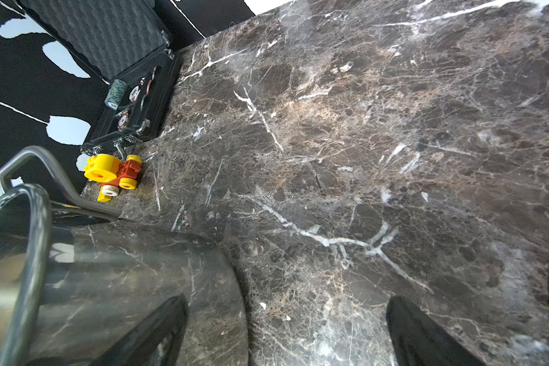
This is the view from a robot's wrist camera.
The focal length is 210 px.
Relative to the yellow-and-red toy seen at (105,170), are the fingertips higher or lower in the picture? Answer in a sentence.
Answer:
The fingertips are lower in the picture.
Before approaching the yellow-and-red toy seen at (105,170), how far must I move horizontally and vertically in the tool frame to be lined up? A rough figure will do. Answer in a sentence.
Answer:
The alignment correction needed for the yellow-and-red toy seen at (105,170) in the gripper frame is 33 cm to the left and 6 cm down.
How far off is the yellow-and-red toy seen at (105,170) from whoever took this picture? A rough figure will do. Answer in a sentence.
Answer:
From where the picture was taken, the yellow-and-red toy seen at (105,170) is about 38 cm away.
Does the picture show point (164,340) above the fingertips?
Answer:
No.
